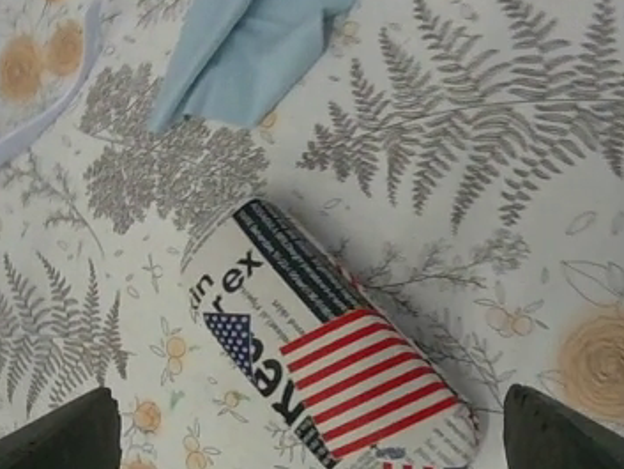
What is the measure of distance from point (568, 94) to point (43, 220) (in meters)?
0.30

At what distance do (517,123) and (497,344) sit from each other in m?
0.09

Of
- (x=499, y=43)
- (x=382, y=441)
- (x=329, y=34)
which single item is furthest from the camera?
(x=329, y=34)

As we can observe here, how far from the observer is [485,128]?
29.1 centimetres

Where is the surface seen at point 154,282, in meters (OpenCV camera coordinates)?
(-0.084, 0.026, 0.371)

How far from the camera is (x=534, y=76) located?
282mm

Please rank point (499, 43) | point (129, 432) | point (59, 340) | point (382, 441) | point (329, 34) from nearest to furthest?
point (382, 441)
point (499, 43)
point (329, 34)
point (129, 432)
point (59, 340)

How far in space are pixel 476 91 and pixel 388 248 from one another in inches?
2.95

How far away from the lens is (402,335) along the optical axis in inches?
11.11

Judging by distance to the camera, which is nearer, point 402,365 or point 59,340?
point 402,365

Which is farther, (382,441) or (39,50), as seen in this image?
(39,50)

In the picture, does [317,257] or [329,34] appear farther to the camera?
[329,34]

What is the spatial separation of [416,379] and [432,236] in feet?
0.21

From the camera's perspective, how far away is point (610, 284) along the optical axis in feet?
0.86

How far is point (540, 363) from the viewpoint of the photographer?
27.4cm

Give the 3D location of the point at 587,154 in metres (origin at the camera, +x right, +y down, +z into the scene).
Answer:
(0.106, -0.030, 0.271)

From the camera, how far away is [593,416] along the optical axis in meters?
0.26

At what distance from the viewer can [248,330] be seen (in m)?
0.29

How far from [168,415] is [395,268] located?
0.15 meters

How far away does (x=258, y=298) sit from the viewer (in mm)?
294

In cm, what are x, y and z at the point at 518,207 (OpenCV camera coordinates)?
(8.4, -1.0, 28.2)

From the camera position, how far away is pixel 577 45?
0.28 m
